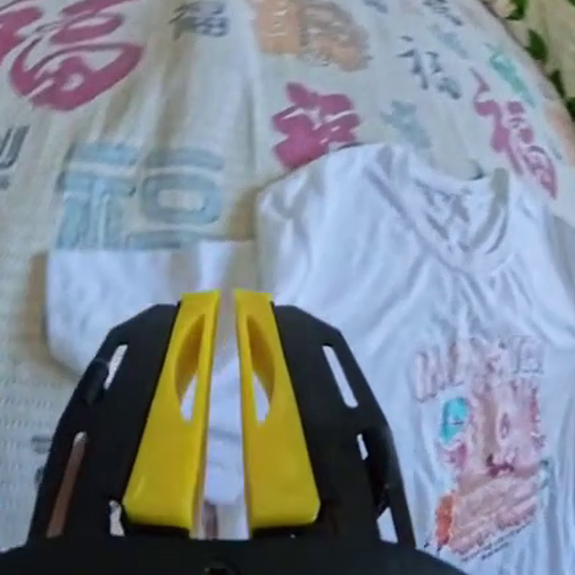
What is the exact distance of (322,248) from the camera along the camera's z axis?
28.5 cm

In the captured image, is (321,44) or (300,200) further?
(321,44)

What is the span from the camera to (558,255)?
0.44 m

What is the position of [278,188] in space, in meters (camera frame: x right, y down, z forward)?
(-0.006, -0.076, 0.281)

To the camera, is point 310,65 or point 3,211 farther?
point 310,65

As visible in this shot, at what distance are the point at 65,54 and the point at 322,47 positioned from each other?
0.26 m

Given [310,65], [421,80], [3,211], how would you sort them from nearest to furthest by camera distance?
[3,211] → [310,65] → [421,80]

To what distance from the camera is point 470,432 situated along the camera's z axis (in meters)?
0.30

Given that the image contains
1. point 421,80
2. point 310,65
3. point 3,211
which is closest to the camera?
point 3,211

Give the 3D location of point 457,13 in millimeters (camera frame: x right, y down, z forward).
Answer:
(341, -506, 558)

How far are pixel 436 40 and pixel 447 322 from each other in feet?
1.44

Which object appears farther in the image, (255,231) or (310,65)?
(310,65)

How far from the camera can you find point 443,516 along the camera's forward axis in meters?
0.27

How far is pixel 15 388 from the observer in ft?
0.57

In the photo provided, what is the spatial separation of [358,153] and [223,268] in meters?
0.17

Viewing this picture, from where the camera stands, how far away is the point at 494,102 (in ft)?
1.58

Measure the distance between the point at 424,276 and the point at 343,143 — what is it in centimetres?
13.9

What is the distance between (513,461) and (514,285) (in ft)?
0.59

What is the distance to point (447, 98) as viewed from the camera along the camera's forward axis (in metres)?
0.42

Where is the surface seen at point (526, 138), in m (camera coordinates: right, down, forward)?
(0.376, -0.224, 0.490)

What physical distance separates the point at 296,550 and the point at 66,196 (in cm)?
24.3

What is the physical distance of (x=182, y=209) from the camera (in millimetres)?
243

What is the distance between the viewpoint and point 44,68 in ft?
0.78
